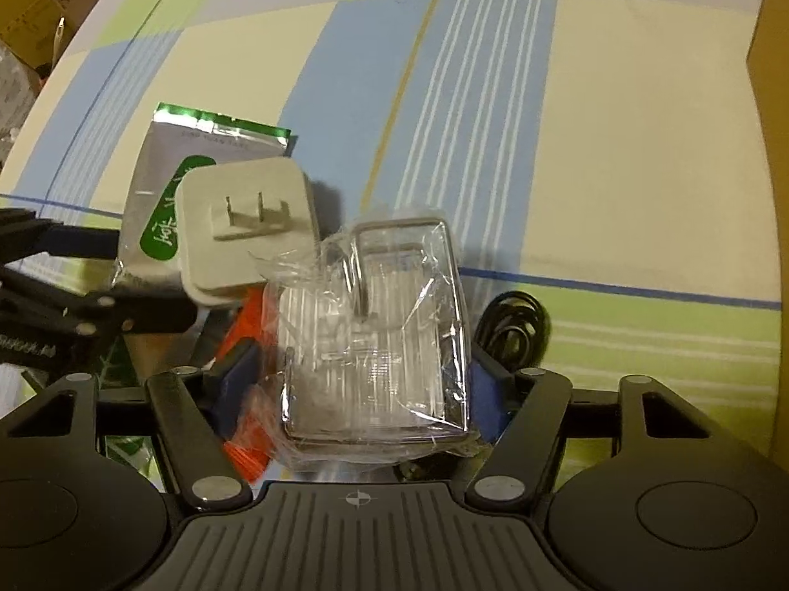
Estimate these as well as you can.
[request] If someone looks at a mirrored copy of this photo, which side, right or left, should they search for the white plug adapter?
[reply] right
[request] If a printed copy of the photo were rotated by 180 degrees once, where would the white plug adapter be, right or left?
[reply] right
